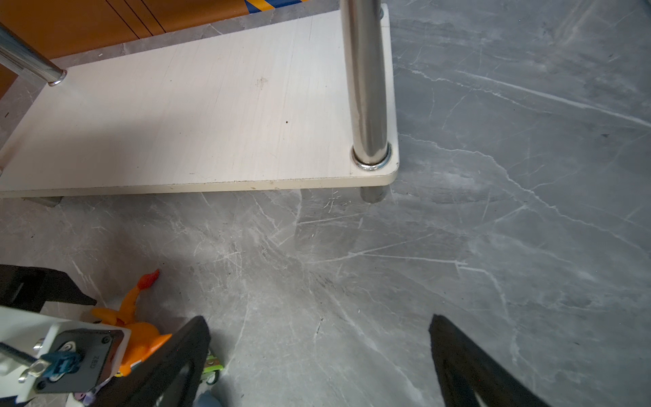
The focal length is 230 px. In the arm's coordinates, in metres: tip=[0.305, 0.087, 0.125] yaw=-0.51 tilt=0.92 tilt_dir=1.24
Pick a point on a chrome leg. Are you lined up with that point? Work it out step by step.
Chrome leg: at (366, 88)
Spot straight below the gripper: (349, 321)
Error right in the image: about 0.028 m
Error up in the image: about 0.101 m
Image right, in the arm's axes = (cos(yaw), sin(yaw)) = (cos(-0.51), sin(-0.51)) = (0.873, -0.488)
Image up, in the arm's axes = (-sin(yaw), cos(yaw)) = (0.488, 0.873)
Move = error right * image right + error up * image up = 0.028 * (0.873, -0.488) + 0.101 * (0.488, 0.873) = (0.074, 0.075) m
Goal = tip + move = (0.305, 0.087) + (0.074, 0.075) = (0.379, 0.162) m
Distance to move = sqrt(0.074^2 + 0.075^2) = 0.105 m
Lined up (within 0.02 m)? 0.105 >= 0.02, so no
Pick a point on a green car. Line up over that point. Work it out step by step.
Green car: at (213, 368)
Spot straight below the gripper: (349, 321)
Error right in the image: about -0.114 m
Error up in the image: about -0.035 m
Image right, in the arm's axes = (cos(yaw), sin(yaw)) = (cos(-0.51), sin(-0.51)) = (0.873, -0.488)
Image up, in the arm's axes = (-sin(yaw), cos(yaw)) = (0.488, 0.873)
Move = error right * image right + error up * image up = -0.114 * (0.873, -0.488) + (-0.035) * (0.488, 0.873) = (-0.117, 0.025) m
Goal = tip + move = (0.305, 0.087) + (-0.117, 0.025) = (0.188, 0.112) m
Distance to move = sqrt((-0.117)^2 + 0.025^2) = 0.120 m
Lined up before moving (within 0.02 m)? 0.120 >= 0.02, so no
